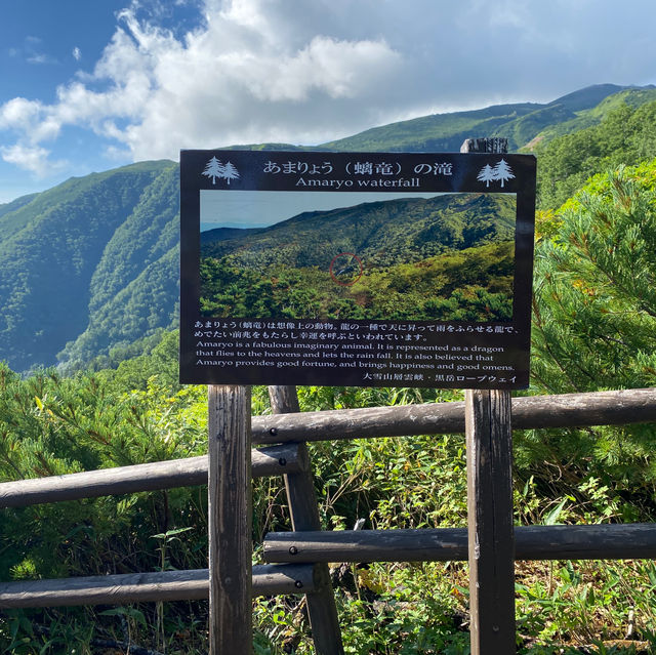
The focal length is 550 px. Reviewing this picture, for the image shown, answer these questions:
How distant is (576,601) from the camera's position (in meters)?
2.28

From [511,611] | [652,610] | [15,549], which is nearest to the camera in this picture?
[511,611]

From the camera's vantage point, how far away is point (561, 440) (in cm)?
263

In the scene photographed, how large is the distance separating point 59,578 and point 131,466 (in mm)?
722

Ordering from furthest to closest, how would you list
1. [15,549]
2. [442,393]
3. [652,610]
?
[442,393]
[15,549]
[652,610]

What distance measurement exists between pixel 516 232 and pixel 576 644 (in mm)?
1679

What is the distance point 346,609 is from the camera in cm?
254

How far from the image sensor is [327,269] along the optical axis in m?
1.77

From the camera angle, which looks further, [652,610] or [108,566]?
[108,566]

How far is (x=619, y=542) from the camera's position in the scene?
6.49 ft

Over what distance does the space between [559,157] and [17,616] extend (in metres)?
44.8

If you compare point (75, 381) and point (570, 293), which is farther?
point (75, 381)

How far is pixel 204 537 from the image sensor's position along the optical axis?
2977mm

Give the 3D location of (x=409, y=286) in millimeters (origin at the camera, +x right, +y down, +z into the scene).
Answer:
(256, -129, 1739)

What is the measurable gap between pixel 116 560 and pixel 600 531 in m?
2.36

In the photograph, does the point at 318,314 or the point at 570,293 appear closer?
the point at 318,314

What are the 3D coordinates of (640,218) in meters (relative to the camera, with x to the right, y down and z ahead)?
(1.35, -0.47, 2.41)

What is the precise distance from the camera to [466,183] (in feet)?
5.56

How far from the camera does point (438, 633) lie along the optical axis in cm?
222

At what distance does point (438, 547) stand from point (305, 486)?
1.91ft

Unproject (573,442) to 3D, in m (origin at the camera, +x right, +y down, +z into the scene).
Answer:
(1.15, 0.54, 2.59)

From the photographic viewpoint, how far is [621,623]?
2238mm

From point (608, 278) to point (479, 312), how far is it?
42.0 inches
